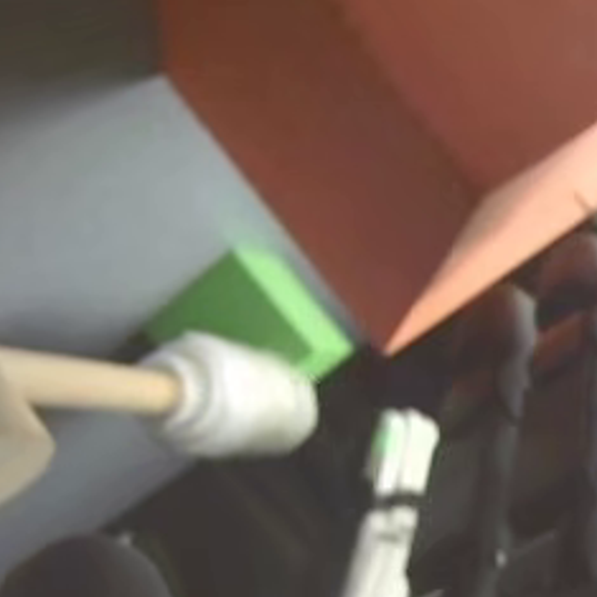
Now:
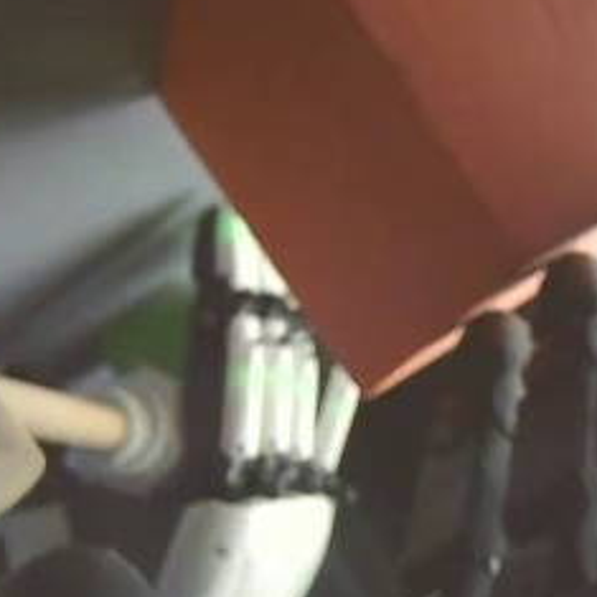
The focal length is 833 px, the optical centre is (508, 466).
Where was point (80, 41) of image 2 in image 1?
[59, 20]
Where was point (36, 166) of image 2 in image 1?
[40, 153]
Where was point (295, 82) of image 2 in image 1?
[262, 34]
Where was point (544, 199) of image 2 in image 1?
[510, 122]
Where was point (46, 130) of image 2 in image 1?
[43, 116]
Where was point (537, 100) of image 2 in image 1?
[497, 21]
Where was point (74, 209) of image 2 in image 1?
[88, 197]
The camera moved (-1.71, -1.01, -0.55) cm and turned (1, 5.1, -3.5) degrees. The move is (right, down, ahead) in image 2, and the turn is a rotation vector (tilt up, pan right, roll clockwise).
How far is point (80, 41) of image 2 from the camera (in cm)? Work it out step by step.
In image 1: (59, 20)
Lens distortion: small
With the camera's turn undone = (59, 20) rotated by (-1, -5.1, 3.5) degrees = (-7, -14)
Shift in x = -7 - 80 = -87 px
Pixels from centre = -7 - 508 = -515 px
Depth = (focal length * move right - pixels from centre * move ahead) / shift = (833 * (-1.71) - (-515) * (-0.55)) / (-87) = (-1424.43 - 283.25) / (-87) = -1707.68 / (-87) = 19.6 cm
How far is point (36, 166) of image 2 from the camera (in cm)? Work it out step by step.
In image 1: (40, 153)
Lens distortion: small
With the camera's turn undone = (40, 153) rotated by (-1, -5.1, 3.5) degrees = (-38, 121)
Shift in x = -38 - 36 = -74 px
Pixels from centre = -38 - 508 = -546 px
Depth = (focal length * move right - pixels from centre * move ahead) / shift = (833 * (-1.71) - (-546) * (-0.55)) / (-74) = (-1424.43 - 300.3) / (-74) = -1724.73 / (-74) = 23.3 cm
